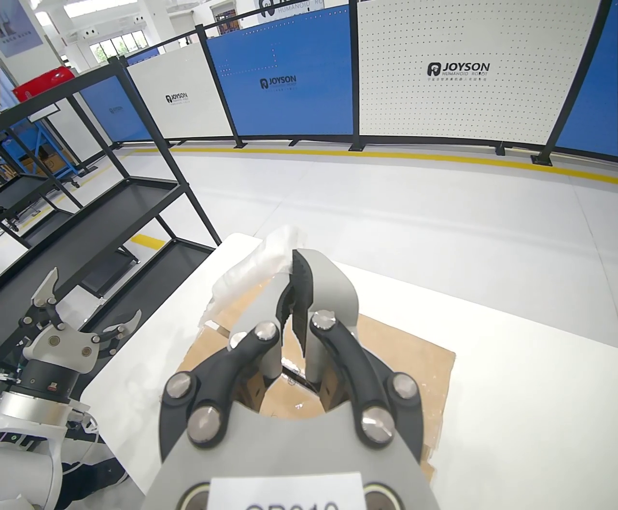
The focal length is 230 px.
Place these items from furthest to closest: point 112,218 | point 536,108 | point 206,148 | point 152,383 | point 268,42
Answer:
point 206,148 > point 268,42 > point 536,108 > point 112,218 > point 152,383

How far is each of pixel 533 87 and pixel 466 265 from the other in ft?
4.63

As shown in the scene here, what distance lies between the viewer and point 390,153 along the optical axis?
198.1cm

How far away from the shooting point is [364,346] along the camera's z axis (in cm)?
30.2

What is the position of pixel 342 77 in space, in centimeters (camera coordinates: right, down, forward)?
(34.8, -146.2, 183.6)

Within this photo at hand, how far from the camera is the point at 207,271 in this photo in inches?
26.34

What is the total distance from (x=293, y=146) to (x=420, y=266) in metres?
1.81

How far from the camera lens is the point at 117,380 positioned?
1.651 feet

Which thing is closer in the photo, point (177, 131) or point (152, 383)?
point (152, 383)

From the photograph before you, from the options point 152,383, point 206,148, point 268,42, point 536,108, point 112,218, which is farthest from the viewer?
point 206,148

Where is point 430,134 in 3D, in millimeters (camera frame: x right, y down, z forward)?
(1097, -1021, 1882)

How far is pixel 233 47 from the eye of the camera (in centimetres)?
197.1

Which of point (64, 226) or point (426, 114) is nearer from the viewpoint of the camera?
point (64, 226)

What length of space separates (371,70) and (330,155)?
723 millimetres

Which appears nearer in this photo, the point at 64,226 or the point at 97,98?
the point at 64,226

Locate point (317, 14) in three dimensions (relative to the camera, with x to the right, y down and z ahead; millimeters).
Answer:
(136, -1800, 1599)

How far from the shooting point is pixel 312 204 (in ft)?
5.47

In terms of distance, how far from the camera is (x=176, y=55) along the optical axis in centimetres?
219.3

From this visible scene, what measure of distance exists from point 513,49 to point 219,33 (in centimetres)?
234.4

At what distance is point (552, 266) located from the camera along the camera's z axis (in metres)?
1.07

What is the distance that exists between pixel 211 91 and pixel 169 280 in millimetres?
2297

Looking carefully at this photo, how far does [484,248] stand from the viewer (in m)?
1.21

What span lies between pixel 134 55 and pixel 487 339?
380.1cm
